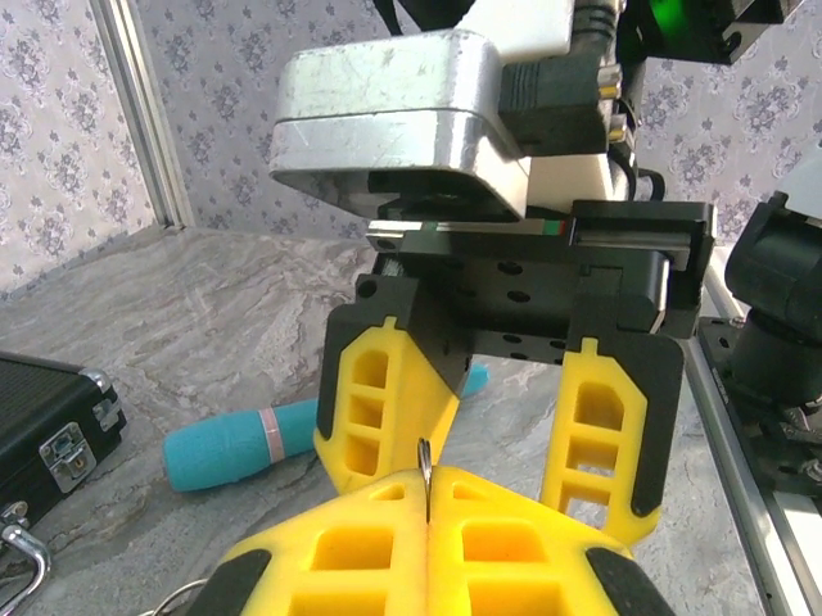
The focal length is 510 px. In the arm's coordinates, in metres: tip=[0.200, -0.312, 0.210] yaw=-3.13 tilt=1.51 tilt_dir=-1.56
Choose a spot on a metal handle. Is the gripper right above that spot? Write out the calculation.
Metal handle: at (23, 539)
Where the gripper would land: below the picture
Offset right in the picture ≈ -0.228 m
Offset up in the picture ≈ 0.113 m
Picture right, in the arm's axes = (cos(yaw), sin(yaw)) = (cos(-3.13), sin(-3.13)) = (-1.000, -0.012)
Picture up, in the arm's axes = (-sin(yaw), cos(yaw)) = (0.012, -1.000)
Move = offset right · picture right + offset up · picture up = -0.228 · (-1.000, -0.012) + 0.113 · (0.012, -1.000) = (0.229, -0.110) m
Target = tip + move = (0.200, -0.312) + (0.229, -0.110) = (0.429, -0.422) m
Length of the move = √(0.229² + (-0.110)²) = 0.254 m
Lined up (within 0.02 m)? 0.254 ≥ 0.02, so no
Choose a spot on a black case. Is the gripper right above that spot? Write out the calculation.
Black case: at (61, 413)
Where the gripper would land: below the picture
Offset right in the picture ≈ -0.232 m
Offset up in the picture ≈ 0.174 m
Picture right, in the arm's axes = (cos(yaw), sin(yaw)) = (cos(-3.13), sin(-3.13)) = (-1.000, -0.012)
Picture up, in the arm's axes = (-sin(yaw), cos(yaw)) = (0.012, -1.000)
Move = offset right · picture right + offset up · picture up = -0.232 · (-1.000, -0.012) + 0.174 · (0.012, -1.000) = (0.234, -0.171) m
Target = tip + move = (0.200, -0.312) + (0.234, -0.171) = (0.434, -0.483) m
Length of the move = √(0.234² + (-0.171)²) = 0.290 m
Lined up (within 0.02 m)? 0.290 ≥ 0.02, so no
